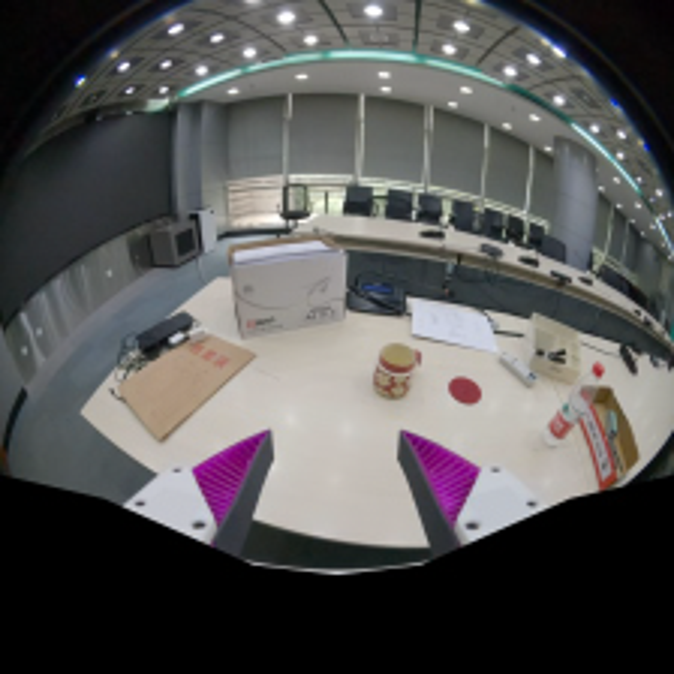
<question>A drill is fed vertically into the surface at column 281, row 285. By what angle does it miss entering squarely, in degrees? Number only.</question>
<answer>89</answer>
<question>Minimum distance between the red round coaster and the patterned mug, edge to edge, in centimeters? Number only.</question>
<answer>9</answer>
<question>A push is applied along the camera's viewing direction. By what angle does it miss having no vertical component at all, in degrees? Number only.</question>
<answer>35</answer>
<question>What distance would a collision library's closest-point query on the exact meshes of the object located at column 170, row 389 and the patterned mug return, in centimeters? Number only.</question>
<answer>30</answer>
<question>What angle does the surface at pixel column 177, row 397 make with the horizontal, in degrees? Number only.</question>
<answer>1</answer>
